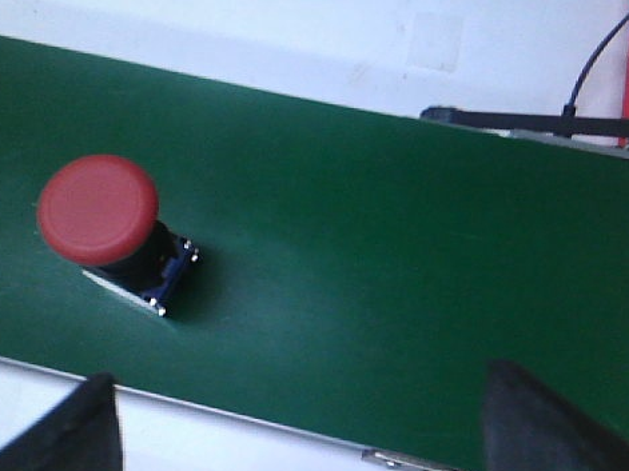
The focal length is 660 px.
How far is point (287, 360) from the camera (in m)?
0.268
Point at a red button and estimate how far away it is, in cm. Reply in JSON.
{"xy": [96, 211], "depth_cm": 20.7}
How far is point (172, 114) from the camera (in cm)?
30.4
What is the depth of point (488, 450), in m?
0.116
